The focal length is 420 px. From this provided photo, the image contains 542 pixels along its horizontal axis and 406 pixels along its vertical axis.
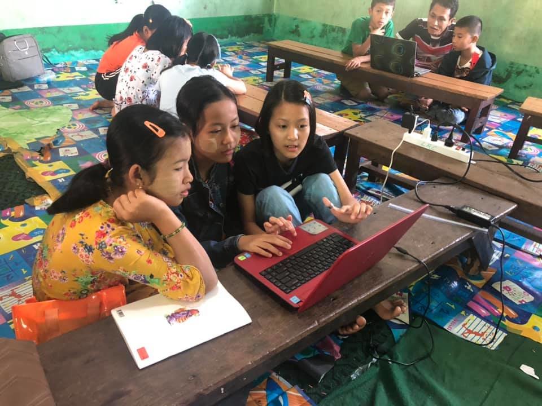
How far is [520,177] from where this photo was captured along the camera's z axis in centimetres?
168

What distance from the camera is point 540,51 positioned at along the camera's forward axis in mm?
4203

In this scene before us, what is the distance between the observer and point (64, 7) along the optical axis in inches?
172

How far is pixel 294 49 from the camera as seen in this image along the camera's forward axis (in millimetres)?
4086

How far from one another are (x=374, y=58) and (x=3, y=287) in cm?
305

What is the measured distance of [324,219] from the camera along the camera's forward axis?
1600mm

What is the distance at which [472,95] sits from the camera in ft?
9.89

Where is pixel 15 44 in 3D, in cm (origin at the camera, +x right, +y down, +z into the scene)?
(-223, -138, 369)

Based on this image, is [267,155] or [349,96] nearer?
[267,155]

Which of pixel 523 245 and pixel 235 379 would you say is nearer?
pixel 235 379

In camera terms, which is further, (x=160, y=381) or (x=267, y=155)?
(x=267, y=155)

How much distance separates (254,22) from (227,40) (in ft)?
1.79

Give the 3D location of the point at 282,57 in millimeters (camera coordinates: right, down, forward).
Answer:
(110, -1465, 4238)

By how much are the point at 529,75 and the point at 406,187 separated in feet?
9.81

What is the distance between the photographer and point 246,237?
47.0 inches

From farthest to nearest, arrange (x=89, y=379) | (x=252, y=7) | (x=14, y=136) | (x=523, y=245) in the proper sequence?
1. (x=252, y=7)
2. (x=14, y=136)
3. (x=523, y=245)
4. (x=89, y=379)

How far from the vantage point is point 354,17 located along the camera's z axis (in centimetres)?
538

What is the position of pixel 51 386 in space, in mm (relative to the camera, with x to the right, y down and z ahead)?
(-369, 310, 711)

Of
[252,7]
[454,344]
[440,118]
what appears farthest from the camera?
[252,7]

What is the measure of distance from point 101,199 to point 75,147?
202 cm

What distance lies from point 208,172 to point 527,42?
4.25 meters

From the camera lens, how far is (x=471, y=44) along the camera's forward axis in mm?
3502

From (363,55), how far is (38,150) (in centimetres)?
279
